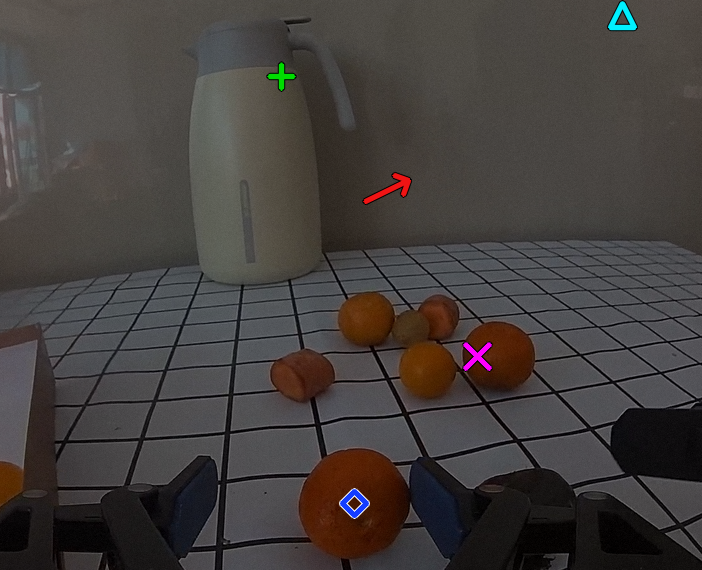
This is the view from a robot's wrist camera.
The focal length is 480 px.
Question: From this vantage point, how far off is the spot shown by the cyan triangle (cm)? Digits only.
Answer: 57.2

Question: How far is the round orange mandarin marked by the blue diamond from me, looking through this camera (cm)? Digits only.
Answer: 14.0

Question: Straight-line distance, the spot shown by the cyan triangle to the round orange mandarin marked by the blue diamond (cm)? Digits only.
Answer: 79.0

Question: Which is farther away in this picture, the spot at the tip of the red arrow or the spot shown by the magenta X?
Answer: spot at the tip of the red arrow

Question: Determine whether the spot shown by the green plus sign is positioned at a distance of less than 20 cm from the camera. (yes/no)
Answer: no

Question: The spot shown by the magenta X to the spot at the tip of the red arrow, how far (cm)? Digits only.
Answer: 38.2

